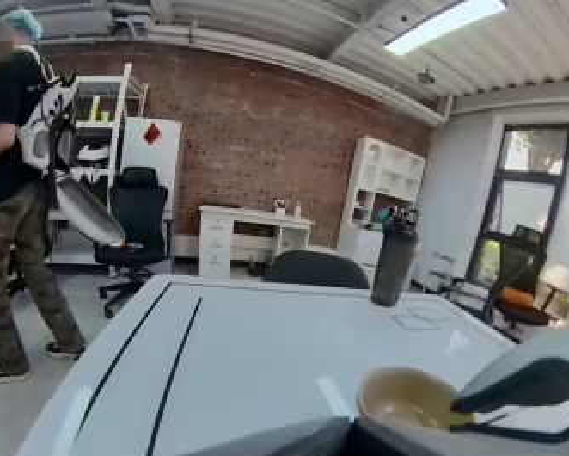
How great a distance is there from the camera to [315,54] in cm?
321.9

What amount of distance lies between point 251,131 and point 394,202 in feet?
6.956

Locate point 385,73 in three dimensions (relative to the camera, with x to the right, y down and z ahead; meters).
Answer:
(1.251, -2.175, 3.221)

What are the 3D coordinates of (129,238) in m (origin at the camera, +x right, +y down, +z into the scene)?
(-1.344, 0.044, 2.206)

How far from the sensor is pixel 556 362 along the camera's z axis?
8.2 cm

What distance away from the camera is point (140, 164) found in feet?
7.987

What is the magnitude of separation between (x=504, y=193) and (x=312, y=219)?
101.58 inches

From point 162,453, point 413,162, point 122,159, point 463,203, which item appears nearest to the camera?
point 162,453

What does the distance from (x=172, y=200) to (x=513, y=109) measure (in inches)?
153.41

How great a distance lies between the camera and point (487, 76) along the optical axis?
7.585ft

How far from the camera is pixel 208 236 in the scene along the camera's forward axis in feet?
9.028

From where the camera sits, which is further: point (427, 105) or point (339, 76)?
point (427, 105)

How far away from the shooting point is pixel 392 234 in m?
0.545

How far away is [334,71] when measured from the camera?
287.3 centimetres

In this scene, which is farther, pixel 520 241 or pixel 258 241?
pixel 258 241

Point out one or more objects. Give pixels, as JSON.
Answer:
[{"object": "bowl", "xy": [408, 401]}]

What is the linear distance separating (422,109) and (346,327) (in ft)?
11.935

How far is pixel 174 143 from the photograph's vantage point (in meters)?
2.477
